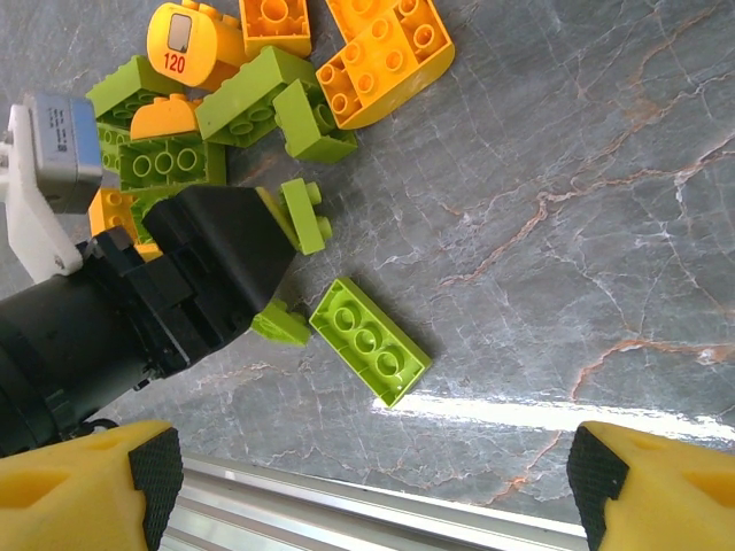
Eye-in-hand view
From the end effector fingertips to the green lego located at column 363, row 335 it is 14 centimetres.
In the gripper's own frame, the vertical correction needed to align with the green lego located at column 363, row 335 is 6 centimetres down.
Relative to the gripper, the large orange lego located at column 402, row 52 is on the right.
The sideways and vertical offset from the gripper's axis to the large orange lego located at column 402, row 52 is 1 centimetre right and 7 centimetres up.
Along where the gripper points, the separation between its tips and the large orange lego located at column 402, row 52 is 14 centimetres.
